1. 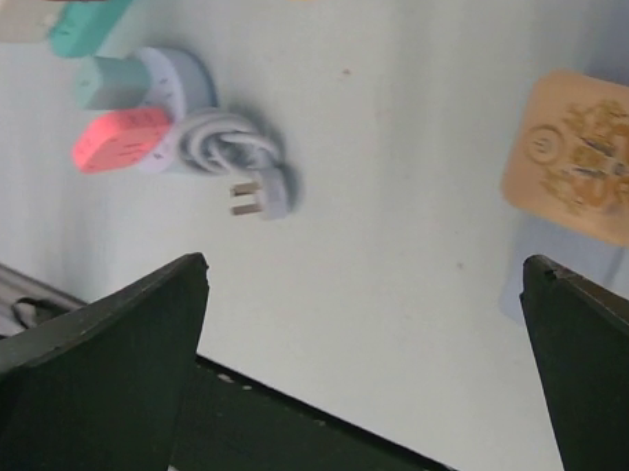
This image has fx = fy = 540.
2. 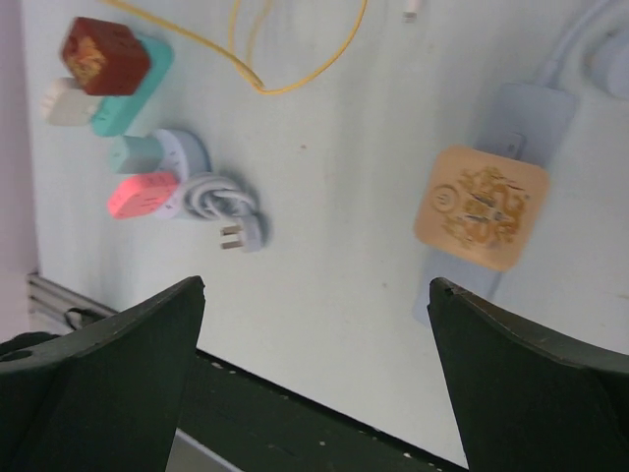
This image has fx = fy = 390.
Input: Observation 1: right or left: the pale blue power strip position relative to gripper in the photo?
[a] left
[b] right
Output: a
